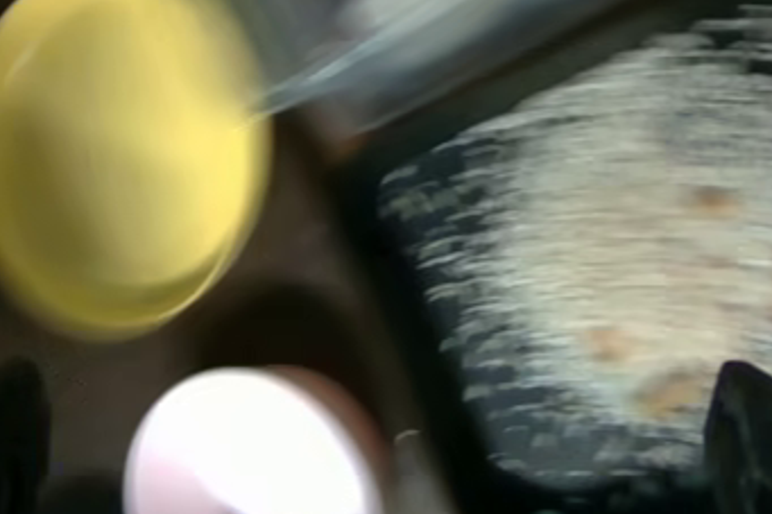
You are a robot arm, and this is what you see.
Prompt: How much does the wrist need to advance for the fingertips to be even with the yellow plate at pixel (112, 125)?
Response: 0.28 m

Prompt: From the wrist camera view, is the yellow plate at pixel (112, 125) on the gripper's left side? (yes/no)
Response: yes

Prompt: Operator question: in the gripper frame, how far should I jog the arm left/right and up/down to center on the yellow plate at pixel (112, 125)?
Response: left by 0.14 m, down by 0.07 m

